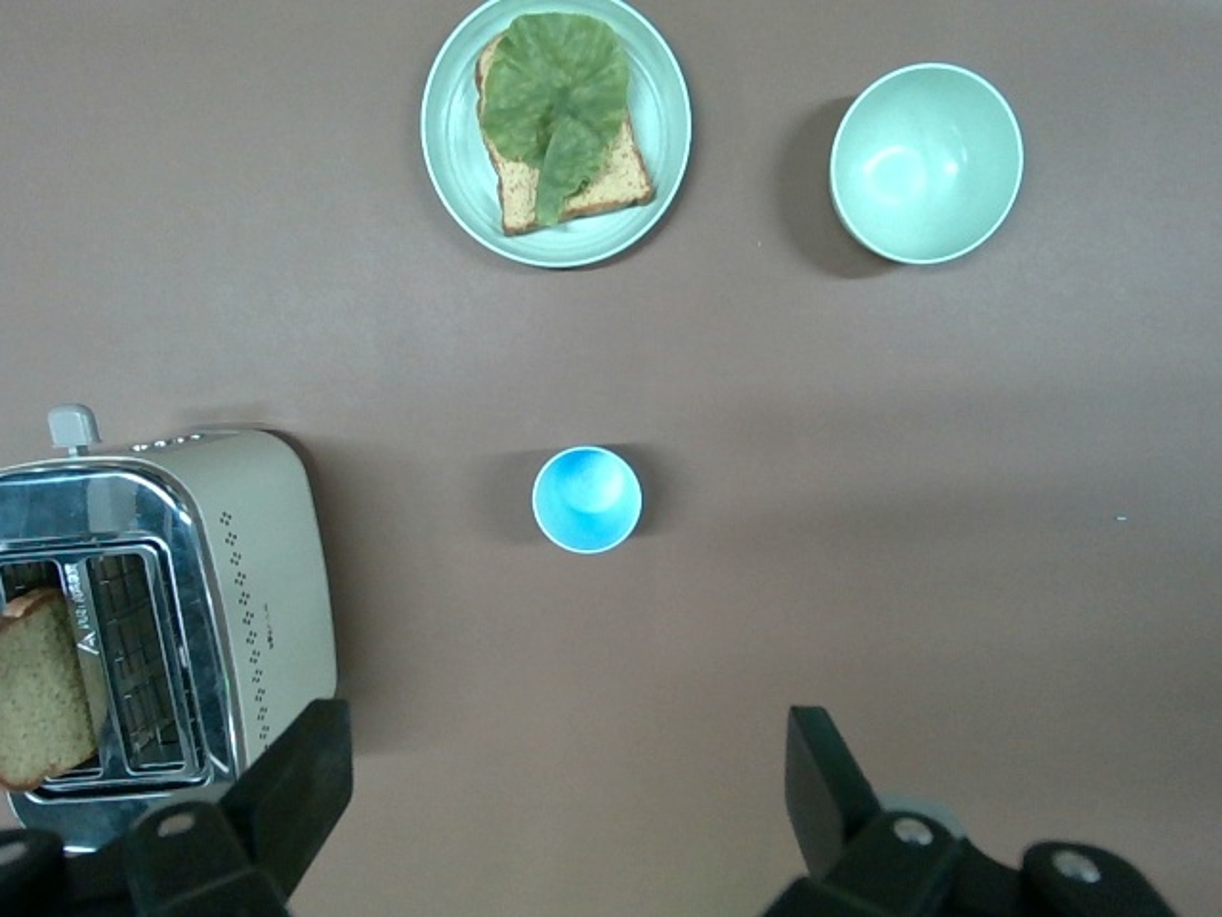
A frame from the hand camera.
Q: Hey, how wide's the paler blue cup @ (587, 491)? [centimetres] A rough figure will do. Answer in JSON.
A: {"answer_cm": 8}
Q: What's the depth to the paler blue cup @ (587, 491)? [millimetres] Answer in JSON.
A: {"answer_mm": 601}
